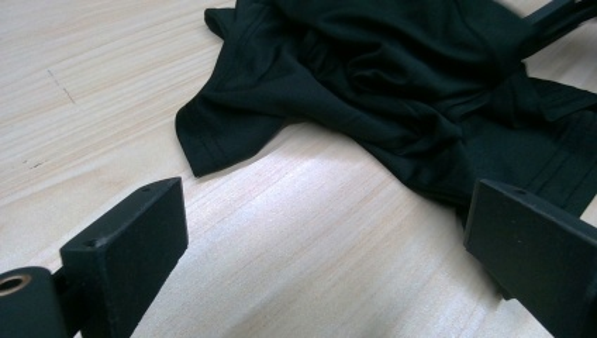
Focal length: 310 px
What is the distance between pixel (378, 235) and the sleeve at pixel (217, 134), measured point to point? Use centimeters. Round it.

Around 10 centimeters, point to point.

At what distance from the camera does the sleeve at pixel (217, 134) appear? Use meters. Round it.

0.18 meters or so.

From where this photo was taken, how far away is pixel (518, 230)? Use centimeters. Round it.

Looks like 7 centimeters.

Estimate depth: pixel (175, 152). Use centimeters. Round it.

17 centimeters, roughly.

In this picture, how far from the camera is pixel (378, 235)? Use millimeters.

Pixel (378, 235) sits about 148 millimeters away.

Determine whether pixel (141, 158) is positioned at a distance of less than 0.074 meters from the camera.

No.

